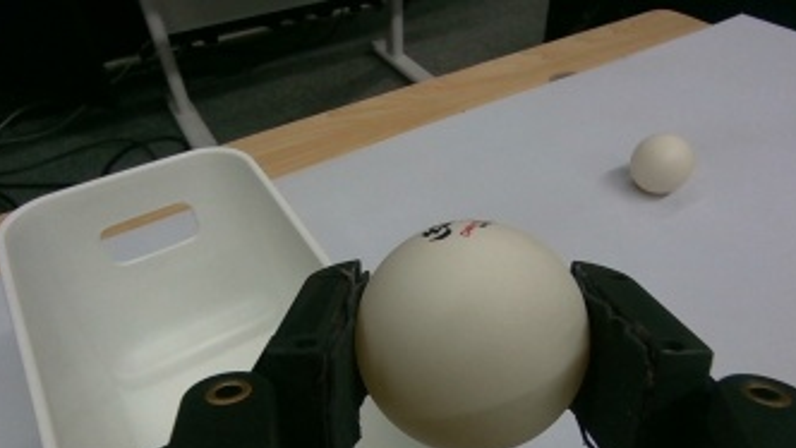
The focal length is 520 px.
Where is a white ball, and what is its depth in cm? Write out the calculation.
Position in the image: (662, 161)
Edges: (631, 164), (694, 164)
Span in the image = 694 - 631 = 63 px
Physical span: about 3.9 cm
Depth = focal length * physical span / span in the image = 520 * 3.9 / 63 = 32.2 cm
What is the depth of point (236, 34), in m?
2.00
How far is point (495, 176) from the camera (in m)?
0.38
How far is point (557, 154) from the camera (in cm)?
39.6
